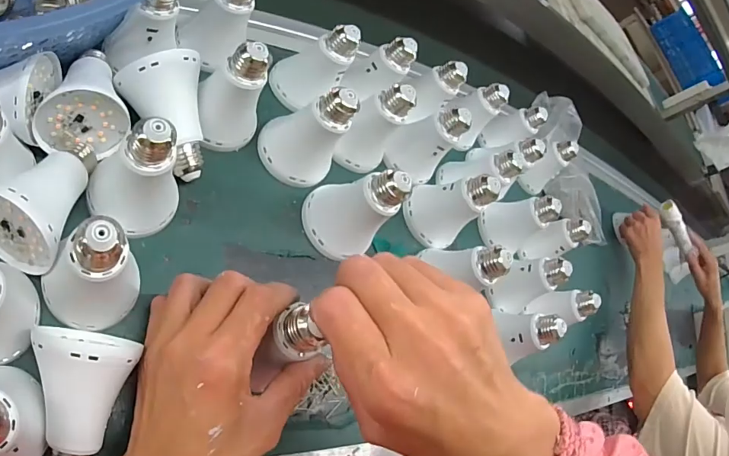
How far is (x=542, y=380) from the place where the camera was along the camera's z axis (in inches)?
19.99

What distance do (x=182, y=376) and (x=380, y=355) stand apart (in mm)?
98

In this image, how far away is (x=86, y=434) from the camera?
202 millimetres

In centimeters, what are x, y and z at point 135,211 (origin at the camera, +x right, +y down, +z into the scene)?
(-14.4, -1.4, 27.4)

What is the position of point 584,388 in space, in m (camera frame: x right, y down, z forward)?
(0.312, 0.195, 0.565)

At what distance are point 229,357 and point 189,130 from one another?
18.0 centimetres

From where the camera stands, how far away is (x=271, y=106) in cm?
39.8

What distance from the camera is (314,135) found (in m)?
0.357

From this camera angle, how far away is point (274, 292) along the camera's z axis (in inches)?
9.71

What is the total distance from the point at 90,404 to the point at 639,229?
808mm

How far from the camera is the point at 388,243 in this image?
16.43 inches

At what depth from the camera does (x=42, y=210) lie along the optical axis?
8.37 inches

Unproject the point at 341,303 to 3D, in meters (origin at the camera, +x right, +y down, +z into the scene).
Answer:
(-0.010, 0.032, 0.199)

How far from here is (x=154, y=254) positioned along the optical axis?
0.296 m

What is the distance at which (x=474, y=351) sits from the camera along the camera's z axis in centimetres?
19.9

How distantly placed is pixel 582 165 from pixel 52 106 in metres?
0.732
